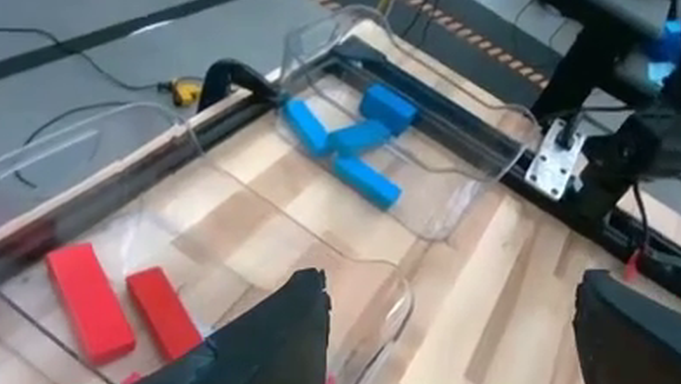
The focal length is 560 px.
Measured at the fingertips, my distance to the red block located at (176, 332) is 0.34 m.
